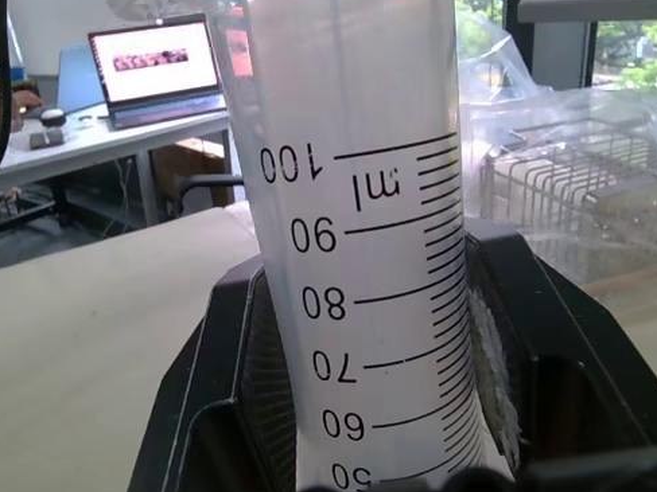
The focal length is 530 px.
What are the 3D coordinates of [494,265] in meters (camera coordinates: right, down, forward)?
(0.023, 0.003, 0.073)

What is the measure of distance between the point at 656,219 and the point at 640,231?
0.042 feet

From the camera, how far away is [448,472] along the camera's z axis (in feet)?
0.271

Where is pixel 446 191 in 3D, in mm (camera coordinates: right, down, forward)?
(16, -7, 72)

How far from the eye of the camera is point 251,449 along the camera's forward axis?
6.3 cm

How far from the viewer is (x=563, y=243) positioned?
0.345m

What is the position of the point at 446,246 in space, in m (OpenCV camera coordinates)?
(0.016, 0.000, 0.074)

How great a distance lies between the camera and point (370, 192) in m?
0.068

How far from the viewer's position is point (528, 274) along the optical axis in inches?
2.77

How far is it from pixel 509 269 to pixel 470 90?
0.440 m

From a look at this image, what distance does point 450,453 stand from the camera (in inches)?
3.24

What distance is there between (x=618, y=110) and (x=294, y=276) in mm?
442

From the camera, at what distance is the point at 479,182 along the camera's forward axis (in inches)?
17.09

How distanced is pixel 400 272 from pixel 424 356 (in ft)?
0.045

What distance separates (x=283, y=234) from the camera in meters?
0.073

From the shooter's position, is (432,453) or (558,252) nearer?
(432,453)

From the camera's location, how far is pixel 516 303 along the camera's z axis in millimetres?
66

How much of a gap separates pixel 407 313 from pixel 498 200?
14.35 inches

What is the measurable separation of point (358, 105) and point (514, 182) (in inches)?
14.08

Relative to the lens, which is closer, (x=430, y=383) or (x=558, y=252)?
(x=430, y=383)

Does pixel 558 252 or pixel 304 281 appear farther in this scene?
pixel 558 252
